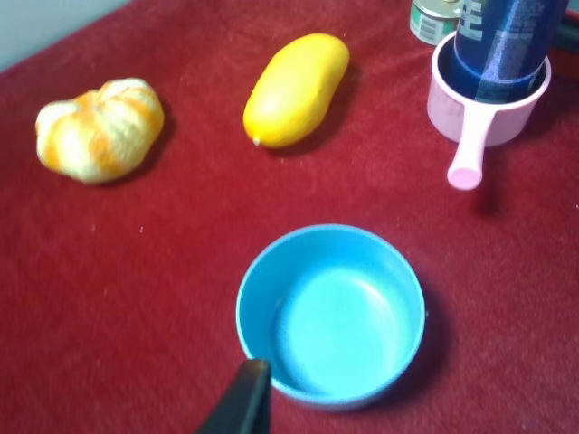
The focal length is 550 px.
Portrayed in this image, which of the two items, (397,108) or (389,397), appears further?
(397,108)

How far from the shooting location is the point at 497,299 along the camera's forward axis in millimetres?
374

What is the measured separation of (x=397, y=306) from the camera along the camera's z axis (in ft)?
1.19

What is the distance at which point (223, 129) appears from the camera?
1.545 ft

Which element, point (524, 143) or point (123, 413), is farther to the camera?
point (524, 143)

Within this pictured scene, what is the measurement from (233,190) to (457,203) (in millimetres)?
173

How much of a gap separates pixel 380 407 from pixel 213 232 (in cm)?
17.5

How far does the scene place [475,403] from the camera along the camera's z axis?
342 millimetres

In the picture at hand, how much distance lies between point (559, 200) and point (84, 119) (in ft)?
1.19

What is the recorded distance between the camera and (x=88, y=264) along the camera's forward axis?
41.6 centimetres

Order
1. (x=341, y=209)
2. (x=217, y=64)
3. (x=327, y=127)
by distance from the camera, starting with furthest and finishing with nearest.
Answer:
1. (x=217, y=64)
2. (x=327, y=127)
3. (x=341, y=209)

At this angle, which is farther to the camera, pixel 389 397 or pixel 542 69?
pixel 542 69

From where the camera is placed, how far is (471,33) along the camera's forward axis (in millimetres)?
371

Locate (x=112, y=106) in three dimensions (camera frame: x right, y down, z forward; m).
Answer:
(-0.144, -0.091, 0.436)

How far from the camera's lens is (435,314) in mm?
373

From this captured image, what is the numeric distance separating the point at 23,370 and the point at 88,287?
6.9 cm

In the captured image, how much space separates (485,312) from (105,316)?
0.26 metres

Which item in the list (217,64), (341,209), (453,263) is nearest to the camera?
(453,263)

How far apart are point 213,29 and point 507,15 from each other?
0.29 metres

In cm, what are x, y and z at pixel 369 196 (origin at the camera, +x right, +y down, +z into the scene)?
(5.8, -1.9, 42.5)

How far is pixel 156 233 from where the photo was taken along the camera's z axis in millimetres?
425

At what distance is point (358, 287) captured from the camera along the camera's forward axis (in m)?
0.38

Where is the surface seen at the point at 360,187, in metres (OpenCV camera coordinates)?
(0.051, -0.026, 0.430)
